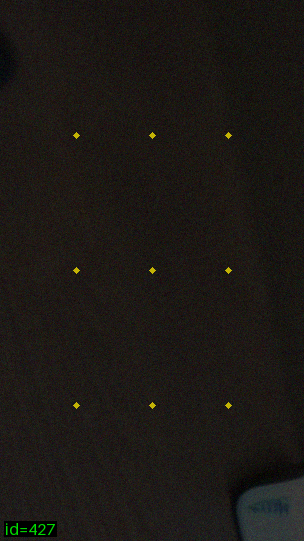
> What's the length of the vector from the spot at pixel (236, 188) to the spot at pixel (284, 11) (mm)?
approx 185 mm
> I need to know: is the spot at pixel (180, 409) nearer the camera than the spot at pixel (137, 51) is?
yes
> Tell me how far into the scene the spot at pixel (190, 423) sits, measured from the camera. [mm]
Depth: 453 mm.
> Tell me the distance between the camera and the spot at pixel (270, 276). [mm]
652 mm or so.
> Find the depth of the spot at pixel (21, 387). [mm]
About 335 mm from the camera.
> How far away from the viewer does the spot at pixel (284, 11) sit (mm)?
It's roughly 686 mm from the lens.
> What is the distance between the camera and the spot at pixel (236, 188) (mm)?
I'd say 636 mm.
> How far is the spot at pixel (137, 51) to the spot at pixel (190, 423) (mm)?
About 289 mm, straight-line.
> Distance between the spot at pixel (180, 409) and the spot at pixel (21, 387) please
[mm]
I'd say 147 mm.
